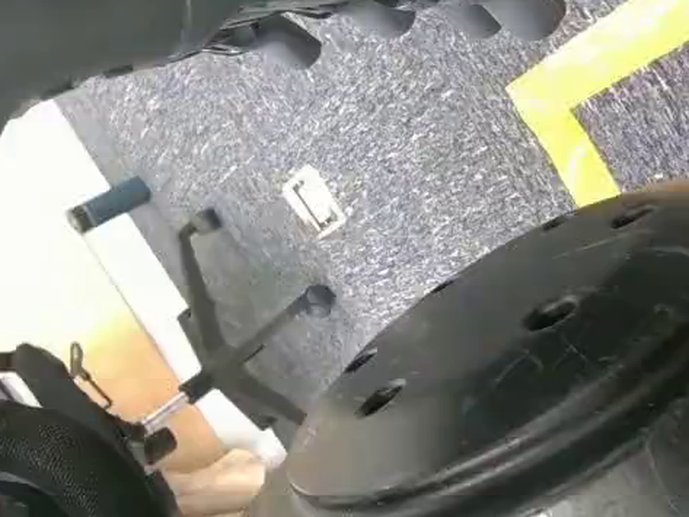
From the camera, how far is the surface at (602, 471), in cm? 8.6
From the camera, how far is the surface at (241, 415), in cm? 151.2
From the camera, how far is the surface at (118, 162), in cm? 148.8
From the camera, how far is the surface at (394, 408), in cm? 12.2
From the camera, how far is the surface at (302, 309), in cm? 123.1
From the camera, how far is the surface at (386, 462), in cm? 11.1
please estimate depth for the surface at (608, 357)
Report lengths in cm. 9.5
